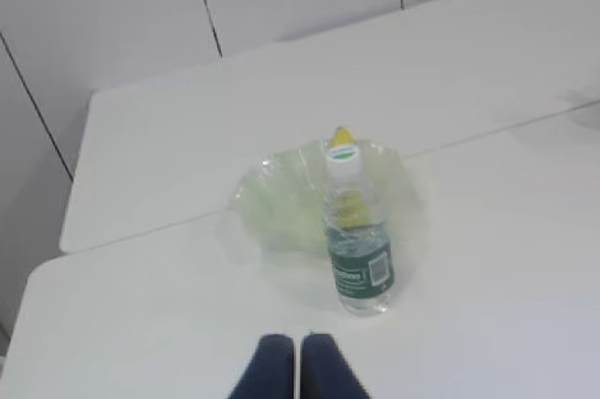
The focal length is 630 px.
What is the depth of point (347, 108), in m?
1.011
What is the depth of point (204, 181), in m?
0.915
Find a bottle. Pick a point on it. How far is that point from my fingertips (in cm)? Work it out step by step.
Where the fingertips would meet: at (296, 380), depth ≈ 12.0 cm
Bottle: at (352, 216), depth ≈ 54.6 cm
Forward = object depth − fingertip depth = 54.6 − 12.0 = 42.6 cm
Right of the fingertips ≈ 5.7 cm
Down from the fingertips ≈ -3.1 cm
Straight-line distance = √(forward² + right² + down²) = √(42.6² + 5.7² + (-3.1)²) = 43.1 cm
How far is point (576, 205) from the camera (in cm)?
69.2
